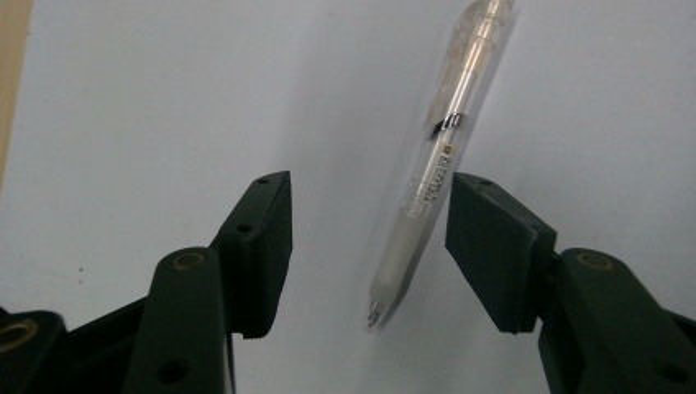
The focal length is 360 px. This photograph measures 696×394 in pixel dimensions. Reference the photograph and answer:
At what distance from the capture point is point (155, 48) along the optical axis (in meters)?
0.206

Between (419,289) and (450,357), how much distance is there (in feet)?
0.100

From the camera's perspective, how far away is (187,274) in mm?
68

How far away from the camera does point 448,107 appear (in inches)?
5.53

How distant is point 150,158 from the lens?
20.9cm

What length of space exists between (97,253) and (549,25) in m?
0.274

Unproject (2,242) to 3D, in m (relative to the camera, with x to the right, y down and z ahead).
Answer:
(-0.256, 0.033, 0.263)

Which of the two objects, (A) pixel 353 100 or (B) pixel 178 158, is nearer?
(A) pixel 353 100

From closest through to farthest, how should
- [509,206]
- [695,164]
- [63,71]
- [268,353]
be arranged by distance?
[509,206], [695,164], [268,353], [63,71]

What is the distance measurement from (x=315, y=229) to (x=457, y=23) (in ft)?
0.356

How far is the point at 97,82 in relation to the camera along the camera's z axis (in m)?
0.224

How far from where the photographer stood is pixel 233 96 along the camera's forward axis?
0.613 feet

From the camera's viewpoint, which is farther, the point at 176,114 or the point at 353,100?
the point at 176,114

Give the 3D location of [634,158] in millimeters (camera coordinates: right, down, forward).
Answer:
(102, -14, 125)

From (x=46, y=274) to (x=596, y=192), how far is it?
0.327 meters

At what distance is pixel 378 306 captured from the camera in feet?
0.507

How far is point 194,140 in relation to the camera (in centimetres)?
19.7

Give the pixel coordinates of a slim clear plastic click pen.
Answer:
(444, 155)
